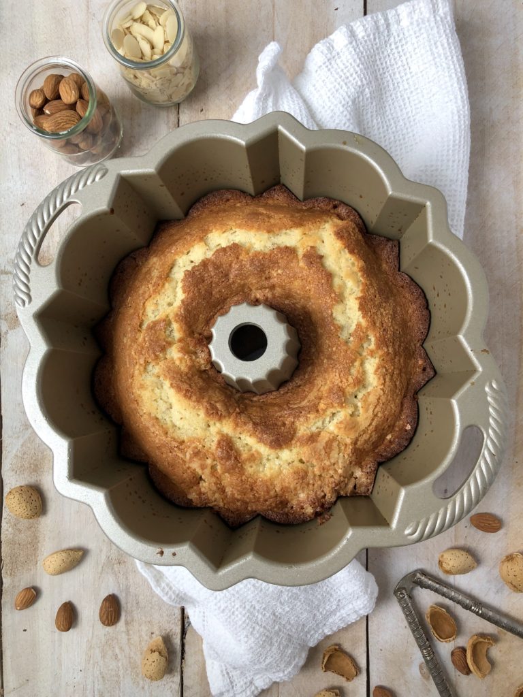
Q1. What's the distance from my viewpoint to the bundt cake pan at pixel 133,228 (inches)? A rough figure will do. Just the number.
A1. 20

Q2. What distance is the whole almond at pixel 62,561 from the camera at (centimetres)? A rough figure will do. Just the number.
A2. 58

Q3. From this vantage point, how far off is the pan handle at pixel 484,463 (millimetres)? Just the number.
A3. 465

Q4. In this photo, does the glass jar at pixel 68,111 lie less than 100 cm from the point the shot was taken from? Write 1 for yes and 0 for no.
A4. 1

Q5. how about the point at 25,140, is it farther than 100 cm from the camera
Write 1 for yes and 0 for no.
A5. 0

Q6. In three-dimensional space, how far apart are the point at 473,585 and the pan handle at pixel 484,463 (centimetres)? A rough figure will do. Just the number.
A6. 16

